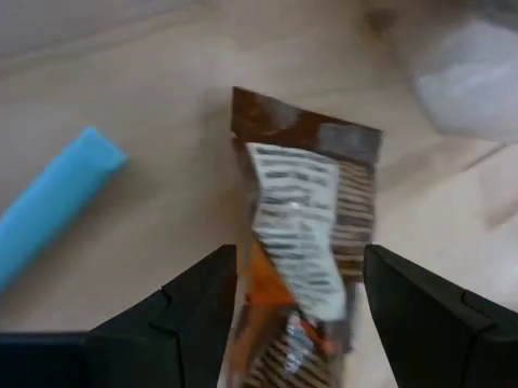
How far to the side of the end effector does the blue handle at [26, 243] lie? 8.1 cm to the left
